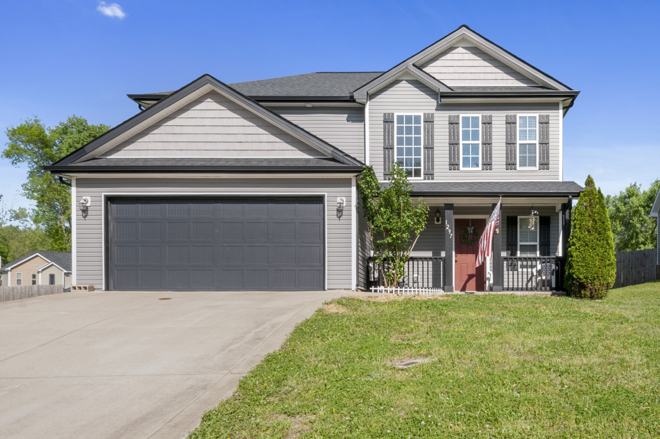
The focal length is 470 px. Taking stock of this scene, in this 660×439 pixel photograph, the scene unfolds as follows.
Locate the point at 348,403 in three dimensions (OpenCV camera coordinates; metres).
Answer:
(0.17, 1.65, 4.21)

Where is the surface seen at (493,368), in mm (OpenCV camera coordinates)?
(1762, 1606, 5055)

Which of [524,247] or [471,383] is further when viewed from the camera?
[524,247]

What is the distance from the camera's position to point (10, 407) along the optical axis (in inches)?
176

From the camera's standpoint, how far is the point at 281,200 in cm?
1154

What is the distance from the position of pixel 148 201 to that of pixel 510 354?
920 cm

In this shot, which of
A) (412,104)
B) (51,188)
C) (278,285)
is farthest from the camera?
(51,188)

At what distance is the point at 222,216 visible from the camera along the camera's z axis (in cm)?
1152

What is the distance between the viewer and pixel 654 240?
155 ft

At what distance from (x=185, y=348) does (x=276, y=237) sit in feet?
17.8

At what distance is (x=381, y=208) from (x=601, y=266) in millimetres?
5390

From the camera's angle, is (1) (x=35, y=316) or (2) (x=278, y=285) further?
(2) (x=278, y=285)

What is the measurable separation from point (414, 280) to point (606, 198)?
59.8 m

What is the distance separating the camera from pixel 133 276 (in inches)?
452

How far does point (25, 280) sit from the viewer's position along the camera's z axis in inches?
1468

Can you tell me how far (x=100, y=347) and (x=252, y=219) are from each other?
556 centimetres

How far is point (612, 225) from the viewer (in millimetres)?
53594

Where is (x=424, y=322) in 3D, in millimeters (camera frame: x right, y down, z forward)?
(1489, 1626, 7371)

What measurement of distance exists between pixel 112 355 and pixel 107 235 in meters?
6.26

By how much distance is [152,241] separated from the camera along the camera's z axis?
1151 centimetres

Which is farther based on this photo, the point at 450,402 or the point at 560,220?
the point at 560,220

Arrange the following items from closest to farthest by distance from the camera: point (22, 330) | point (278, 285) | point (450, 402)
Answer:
1. point (450, 402)
2. point (22, 330)
3. point (278, 285)

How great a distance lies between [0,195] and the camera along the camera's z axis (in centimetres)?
4800
